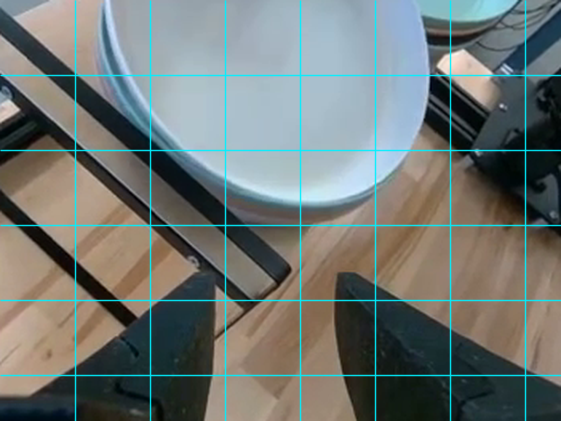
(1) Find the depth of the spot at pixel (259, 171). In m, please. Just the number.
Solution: 0.258
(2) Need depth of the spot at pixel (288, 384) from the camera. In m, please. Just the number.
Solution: 0.397
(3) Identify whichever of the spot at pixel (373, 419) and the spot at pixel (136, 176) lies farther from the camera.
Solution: spot at pixel (136, 176)
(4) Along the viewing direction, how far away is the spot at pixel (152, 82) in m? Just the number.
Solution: 0.247
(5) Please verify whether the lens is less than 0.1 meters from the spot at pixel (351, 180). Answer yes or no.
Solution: no
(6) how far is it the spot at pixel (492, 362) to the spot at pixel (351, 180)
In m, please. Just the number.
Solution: 0.208
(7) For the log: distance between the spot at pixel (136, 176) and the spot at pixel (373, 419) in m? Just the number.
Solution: 0.194
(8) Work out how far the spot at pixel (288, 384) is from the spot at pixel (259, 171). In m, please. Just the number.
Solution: 0.206
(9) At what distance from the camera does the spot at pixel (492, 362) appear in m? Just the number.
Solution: 0.071
